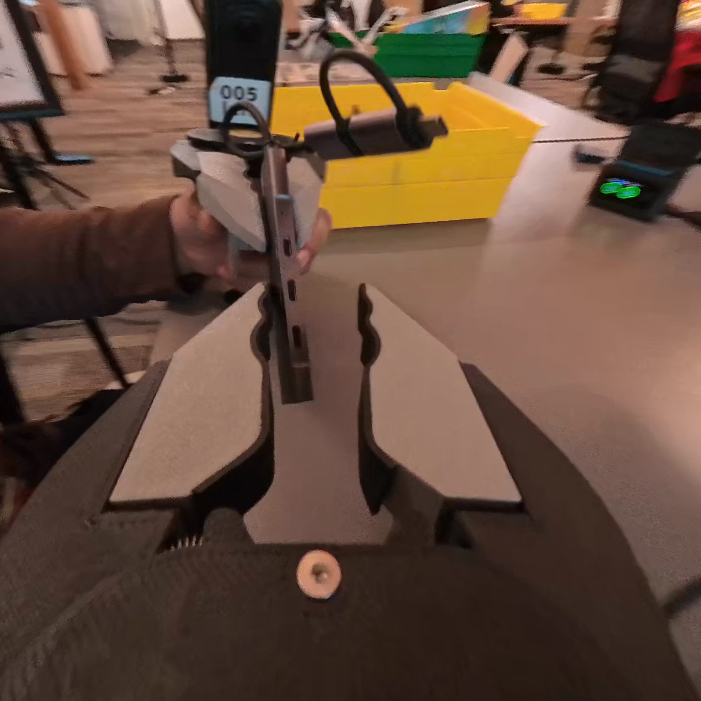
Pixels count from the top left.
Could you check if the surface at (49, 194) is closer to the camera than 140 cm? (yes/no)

No

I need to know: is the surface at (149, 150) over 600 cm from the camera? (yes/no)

No

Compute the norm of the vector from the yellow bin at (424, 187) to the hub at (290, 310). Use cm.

Best guess: 31.4 cm.

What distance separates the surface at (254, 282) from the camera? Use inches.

I'd say 10.5 in.

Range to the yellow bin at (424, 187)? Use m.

Estimated at 0.385 m.

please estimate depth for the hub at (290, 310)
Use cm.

13.4 cm or so.

